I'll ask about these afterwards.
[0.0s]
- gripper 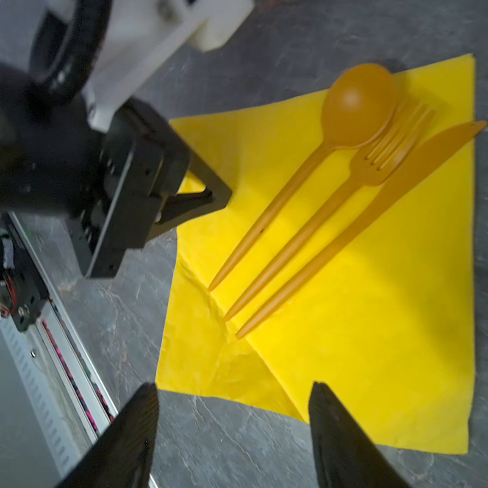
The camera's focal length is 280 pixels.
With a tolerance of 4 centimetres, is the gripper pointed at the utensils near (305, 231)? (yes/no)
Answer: No.
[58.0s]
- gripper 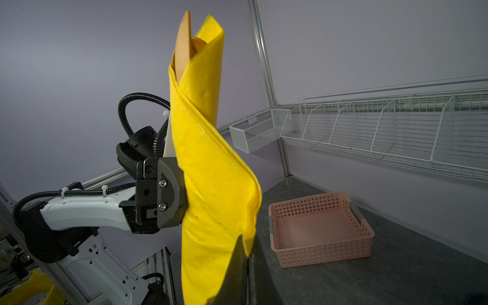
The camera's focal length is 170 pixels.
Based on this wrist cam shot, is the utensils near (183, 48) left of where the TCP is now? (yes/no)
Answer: Yes.
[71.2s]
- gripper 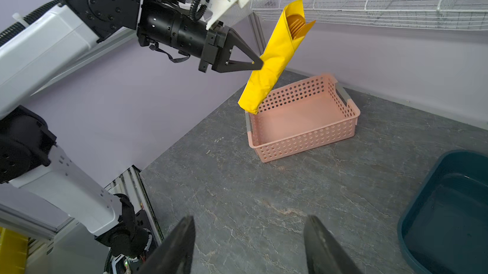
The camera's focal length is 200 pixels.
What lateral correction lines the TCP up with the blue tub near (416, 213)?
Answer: 32.0 centimetres to the right.
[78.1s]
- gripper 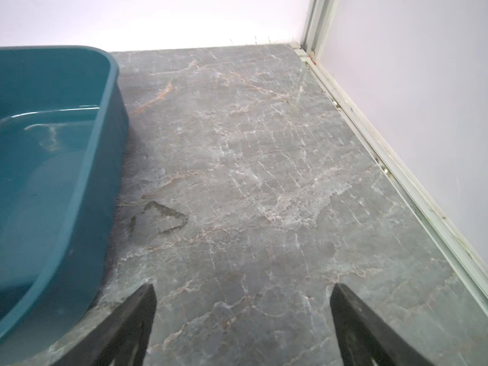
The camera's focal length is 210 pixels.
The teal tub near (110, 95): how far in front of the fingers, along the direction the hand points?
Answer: About 11.6 centimetres.
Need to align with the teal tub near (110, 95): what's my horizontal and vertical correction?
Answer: The offset is 10.4 centimetres to the left and 6.7 centimetres up.
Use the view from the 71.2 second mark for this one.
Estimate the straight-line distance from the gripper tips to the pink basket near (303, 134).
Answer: That's about 44.6 centimetres.
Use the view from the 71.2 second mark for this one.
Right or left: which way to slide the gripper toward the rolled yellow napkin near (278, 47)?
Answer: The answer is right.
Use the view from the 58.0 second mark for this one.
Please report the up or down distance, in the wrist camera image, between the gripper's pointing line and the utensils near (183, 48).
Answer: 9.1 centimetres up in the tool frame.
